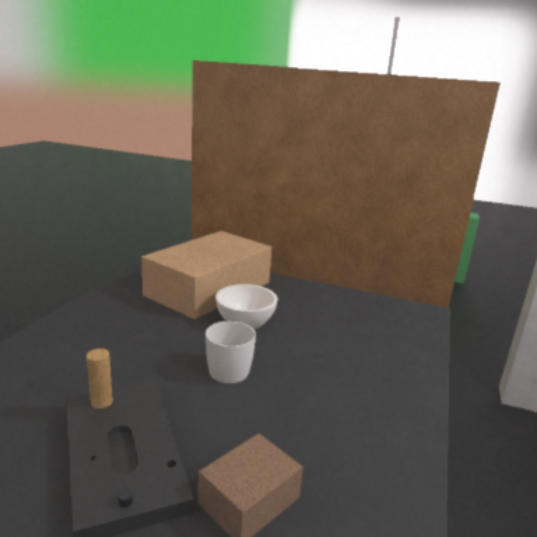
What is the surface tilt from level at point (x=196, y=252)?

Roughly 0 deg.

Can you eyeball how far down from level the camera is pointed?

Roughly 22 deg.

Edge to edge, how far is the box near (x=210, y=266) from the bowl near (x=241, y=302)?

Roughly 0.6 in.

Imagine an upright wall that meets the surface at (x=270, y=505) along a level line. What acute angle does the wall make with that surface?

Roughly 0 deg.

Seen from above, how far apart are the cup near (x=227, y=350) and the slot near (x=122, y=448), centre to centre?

Roughly 7.5 in.

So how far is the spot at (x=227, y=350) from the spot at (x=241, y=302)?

Roughly 8.0 in.

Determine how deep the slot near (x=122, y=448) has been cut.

Roughly 0.3 in.

